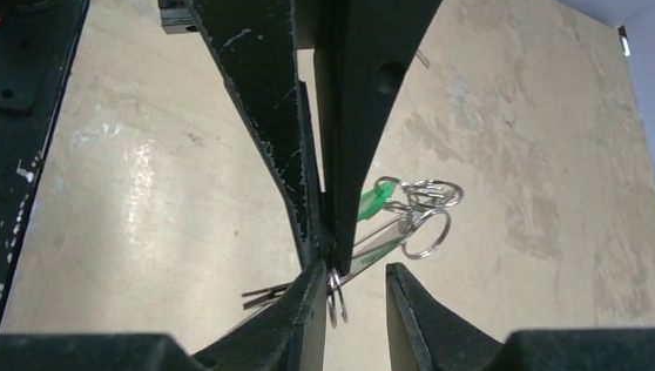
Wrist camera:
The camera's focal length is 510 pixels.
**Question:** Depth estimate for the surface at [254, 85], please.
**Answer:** It's about 0.114 m away.

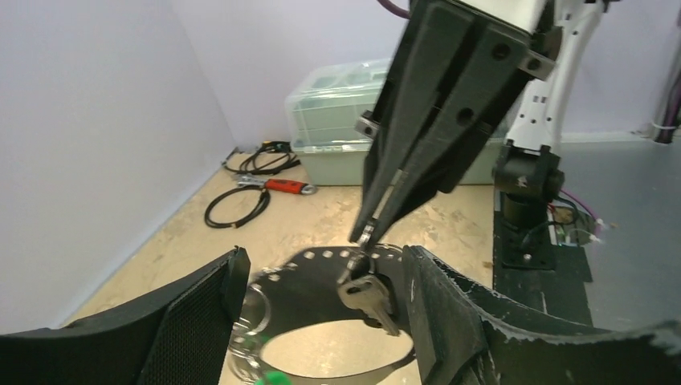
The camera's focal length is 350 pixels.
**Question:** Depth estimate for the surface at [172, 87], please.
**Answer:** It's about 0.849 m away.

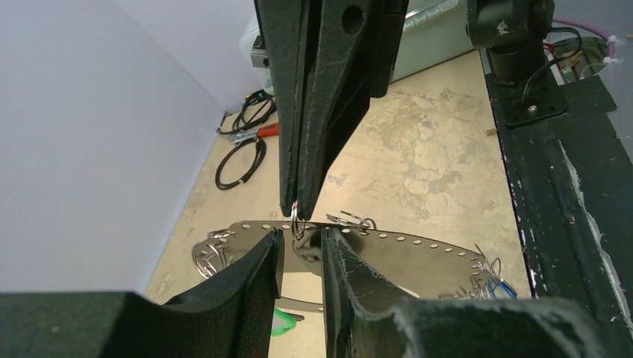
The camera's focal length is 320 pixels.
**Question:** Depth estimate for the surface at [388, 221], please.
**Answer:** It's about 0.457 m away.

